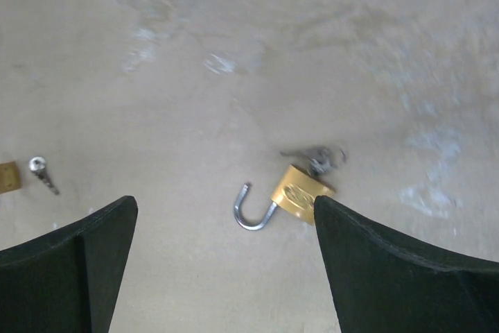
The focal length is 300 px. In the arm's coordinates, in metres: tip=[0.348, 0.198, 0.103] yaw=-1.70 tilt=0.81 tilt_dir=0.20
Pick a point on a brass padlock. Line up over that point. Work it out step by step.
Brass padlock: pixel (299, 189)
Spot straight below the gripper: (264, 174)
Error right in the picture ≈ 0.027 m
Error up in the picture ≈ -0.009 m
Picture right, in the arm's axes = (cos(yaw), sin(yaw)) = (cos(-1.70), sin(-1.70)) = (-0.129, -0.992)
Picture up, in the arm's axes = (-sin(yaw), cos(yaw)) = (0.992, -0.129)
Move = error right × picture right + error up × picture up = 0.027 × (-0.129, -0.992) + (-0.009) × (0.992, -0.129) = (-0.012, -0.026) m
New position = tip + move = (0.348, 0.198) + (-0.012, -0.026) = (0.336, 0.172) m
Distance to move = √((-0.012)² + (-0.026)²) = 0.029 m
Lined up already (within 0.02 m)? 0.029 ≥ 0.02, so no
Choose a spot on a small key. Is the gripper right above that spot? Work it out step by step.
Small key: pixel (37, 163)
Spot straight below the gripper: (264, 174)
Error right in the picture ≈ -0.235 m
Error up in the picture ≈ 0.001 m
Picture right, in the arm's axes = (cos(yaw), sin(yaw)) = (cos(-1.70), sin(-1.70)) = (-0.129, -0.992)
Picture up, in the arm's axes = (-sin(yaw), cos(yaw)) = (0.992, -0.129)
Move = error right × picture right + error up × picture up = -0.235 × (-0.129, -0.992) + 0.001 × (0.992, -0.129) = (0.031, 0.233) m
New position = tip + move = (0.348, 0.198) + (0.031, 0.233) = (0.379, 0.431) m
Distance to move = √(0.031² + 0.233²) = 0.235 m
Lined up (within 0.02 m)? 0.235 ≥ 0.02, so no
